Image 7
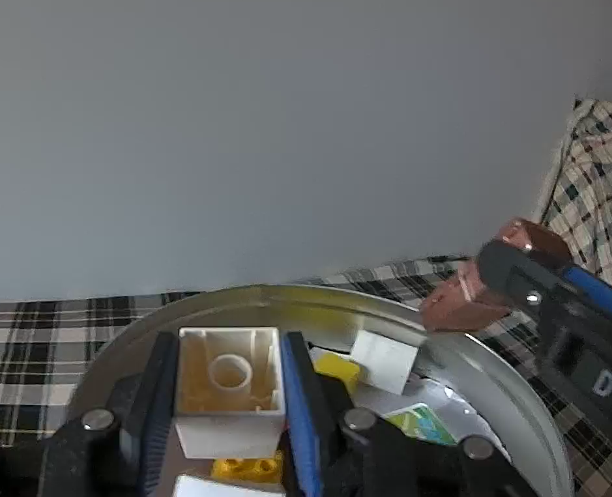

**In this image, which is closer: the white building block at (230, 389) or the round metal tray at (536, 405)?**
The white building block sits closer.

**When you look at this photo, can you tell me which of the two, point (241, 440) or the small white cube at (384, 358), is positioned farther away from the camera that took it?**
the small white cube at (384, 358)

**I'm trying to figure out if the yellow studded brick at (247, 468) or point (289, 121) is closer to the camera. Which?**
The yellow studded brick at (247, 468) is closer.

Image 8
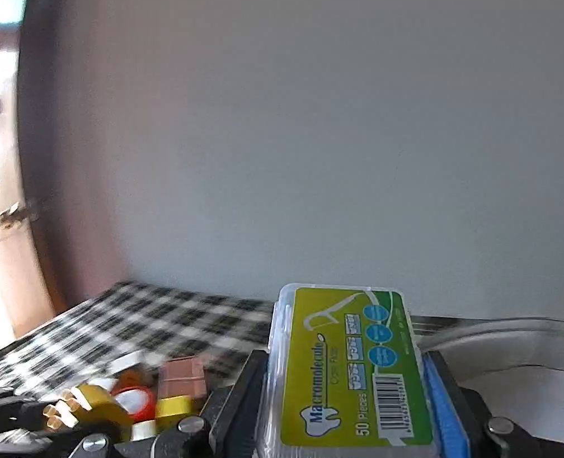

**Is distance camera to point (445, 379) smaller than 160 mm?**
Yes.

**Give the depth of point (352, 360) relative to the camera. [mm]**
Around 98 mm.

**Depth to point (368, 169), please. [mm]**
388 mm.

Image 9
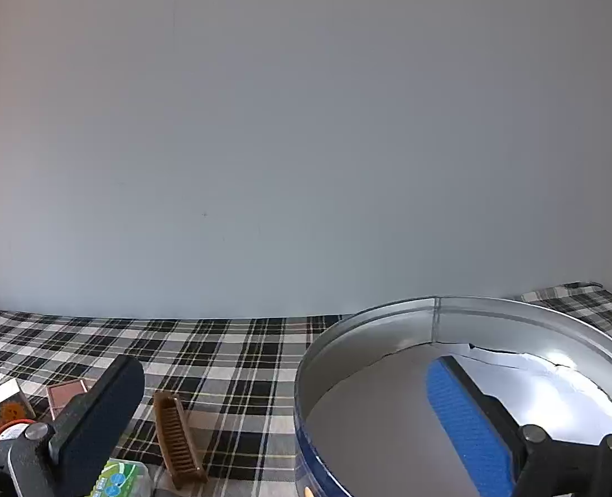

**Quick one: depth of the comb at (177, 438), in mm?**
Depth: 205 mm.

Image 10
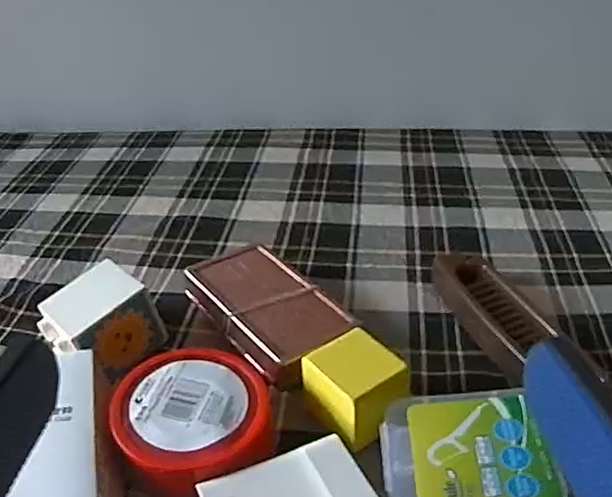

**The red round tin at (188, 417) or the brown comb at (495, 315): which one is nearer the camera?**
The red round tin is in front.

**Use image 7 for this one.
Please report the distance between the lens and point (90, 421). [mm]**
Depth: 70 mm.

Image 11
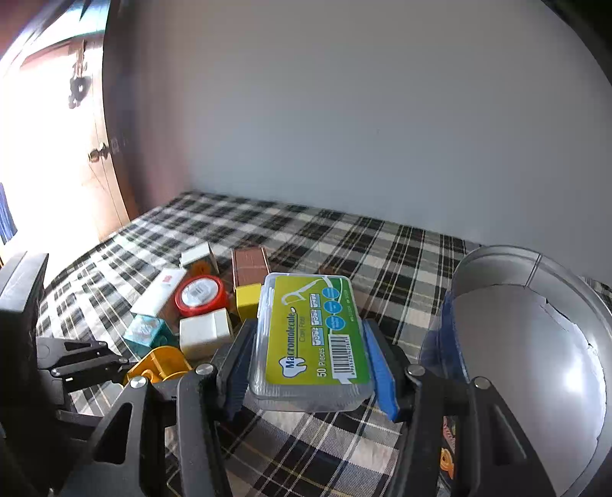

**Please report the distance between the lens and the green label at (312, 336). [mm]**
99 mm, roughly.

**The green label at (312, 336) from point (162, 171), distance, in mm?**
The distance is about 756 mm.

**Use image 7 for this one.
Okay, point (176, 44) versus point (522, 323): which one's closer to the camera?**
Going with point (176, 44).

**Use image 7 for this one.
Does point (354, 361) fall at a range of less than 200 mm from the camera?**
No.

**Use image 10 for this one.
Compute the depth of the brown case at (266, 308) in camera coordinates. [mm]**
I'd say 227 mm.

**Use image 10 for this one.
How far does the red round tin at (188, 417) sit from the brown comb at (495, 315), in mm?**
My estimate is 129 mm.

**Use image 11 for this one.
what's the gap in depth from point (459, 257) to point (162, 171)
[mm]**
Point (162, 171) is farther by 317 mm.

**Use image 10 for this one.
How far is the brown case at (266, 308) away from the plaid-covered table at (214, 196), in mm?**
I get 133 mm.

